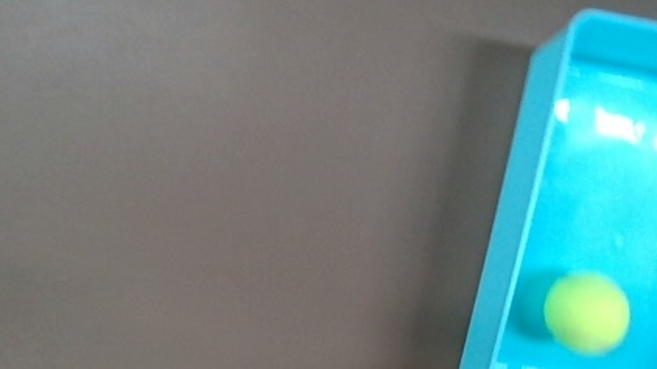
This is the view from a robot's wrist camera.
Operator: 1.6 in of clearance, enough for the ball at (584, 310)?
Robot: no
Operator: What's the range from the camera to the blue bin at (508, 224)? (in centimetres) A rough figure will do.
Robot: Looks like 47 cm.
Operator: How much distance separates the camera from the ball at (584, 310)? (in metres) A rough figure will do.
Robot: Maybe 0.47 m.
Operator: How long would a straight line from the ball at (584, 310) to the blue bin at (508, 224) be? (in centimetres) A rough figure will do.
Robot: ~9 cm
